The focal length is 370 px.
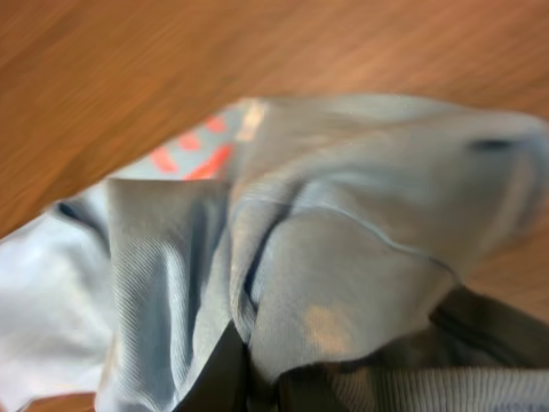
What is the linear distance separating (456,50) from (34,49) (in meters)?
0.29

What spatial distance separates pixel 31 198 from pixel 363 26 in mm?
281

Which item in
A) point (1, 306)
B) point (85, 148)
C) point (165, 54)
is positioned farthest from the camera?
point (1, 306)

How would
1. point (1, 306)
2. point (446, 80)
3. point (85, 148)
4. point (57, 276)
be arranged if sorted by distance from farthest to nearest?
point (1, 306) → point (57, 276) → point (85, 148) → point (446, 80)

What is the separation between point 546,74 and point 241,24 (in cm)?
16.3

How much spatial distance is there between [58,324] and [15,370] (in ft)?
0.23

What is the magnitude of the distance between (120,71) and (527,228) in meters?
0.27

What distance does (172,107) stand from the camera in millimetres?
245

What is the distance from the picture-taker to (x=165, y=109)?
247 mm

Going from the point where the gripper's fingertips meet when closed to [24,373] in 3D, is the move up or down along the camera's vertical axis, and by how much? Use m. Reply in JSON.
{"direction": "down", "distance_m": 0.116}

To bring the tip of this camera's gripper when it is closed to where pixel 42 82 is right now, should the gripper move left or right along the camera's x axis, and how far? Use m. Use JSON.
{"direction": "left", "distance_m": 0.173}

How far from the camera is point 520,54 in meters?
0.18

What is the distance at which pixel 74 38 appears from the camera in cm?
26.0

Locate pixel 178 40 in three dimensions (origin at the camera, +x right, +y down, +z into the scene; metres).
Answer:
(-0.062, -0.107, 0.236)

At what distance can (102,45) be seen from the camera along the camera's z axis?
254 mm

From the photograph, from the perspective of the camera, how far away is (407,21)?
7.72 inches

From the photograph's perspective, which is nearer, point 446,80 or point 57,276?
point 446,80

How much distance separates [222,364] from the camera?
69 mm

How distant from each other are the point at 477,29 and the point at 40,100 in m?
0.30

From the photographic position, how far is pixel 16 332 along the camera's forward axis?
0.33 meters

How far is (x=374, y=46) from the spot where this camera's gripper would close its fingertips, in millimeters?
172

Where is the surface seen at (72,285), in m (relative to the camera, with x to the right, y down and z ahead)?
(-0.169, 0.066, 0.303)

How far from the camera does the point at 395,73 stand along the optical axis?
7.96 inches

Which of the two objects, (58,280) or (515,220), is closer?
(515,220)

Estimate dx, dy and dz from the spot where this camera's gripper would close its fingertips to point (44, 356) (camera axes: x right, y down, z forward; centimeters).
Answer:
(-19.9, 9.8, 22.1)

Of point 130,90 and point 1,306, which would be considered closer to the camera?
point 130,90

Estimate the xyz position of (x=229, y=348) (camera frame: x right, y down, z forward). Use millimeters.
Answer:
(-9, 29, 75)
